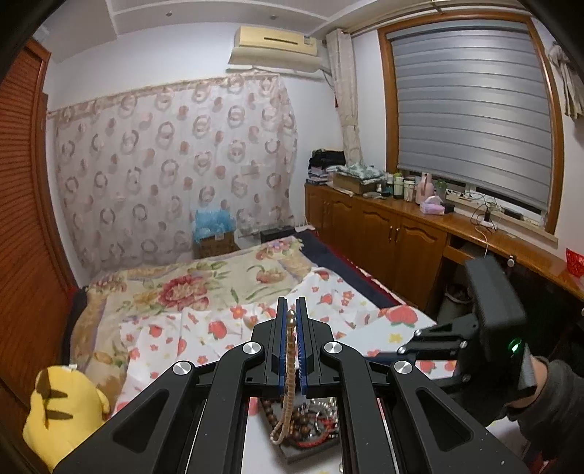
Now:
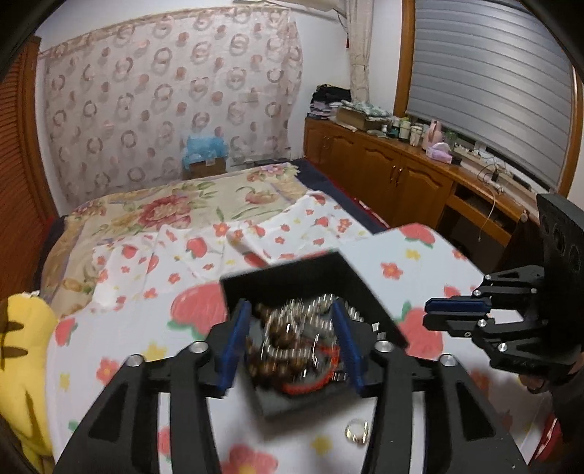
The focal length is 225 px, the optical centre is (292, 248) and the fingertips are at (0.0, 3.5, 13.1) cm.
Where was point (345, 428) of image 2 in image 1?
[338, 466]
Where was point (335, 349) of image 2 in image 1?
[329, 421]
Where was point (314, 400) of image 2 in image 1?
[317, 450]
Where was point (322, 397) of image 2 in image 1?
[322, 448]
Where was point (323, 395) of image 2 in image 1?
[323, 447]
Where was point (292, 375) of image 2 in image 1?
[302, 437]
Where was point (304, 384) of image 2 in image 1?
[310, 441]
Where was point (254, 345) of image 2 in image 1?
[278, 420]
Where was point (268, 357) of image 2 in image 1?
[287, 426]
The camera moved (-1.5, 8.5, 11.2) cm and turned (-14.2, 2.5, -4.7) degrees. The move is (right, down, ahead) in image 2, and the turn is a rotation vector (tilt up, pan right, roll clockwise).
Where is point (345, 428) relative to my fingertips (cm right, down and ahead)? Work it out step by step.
In image 1: (338, 466)
Lens distortion: too large to triangulate
Depth ~ 14.4 cm
Right of the camera ~ 4.6 cm
Down from the camera ~ 15.6 cm
From the fingertips = (right, down, depth) - fingertips = (4.6, 15.6, 14.4) - (0.0, 3.5, 13.1) = (4.6, 12.1, 1.3) cm
Is that point where the fingertips would close? no
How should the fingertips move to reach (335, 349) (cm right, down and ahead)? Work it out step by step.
In image 1: (329, 421)
Lens distortion: too large to triangulate
Depth ~ 17.9 cm
Right of the camera ~ 3.8 cm
Down from the camera ~ 8.9 cm
From the fingertips = (right, down, depth) - fingertips = (3.8, 8.9, 17.9) - (0.0, 3.5, 13.1) = (3.8, 5.4, 4.8) cm
Is that point where the fingertips would close? no
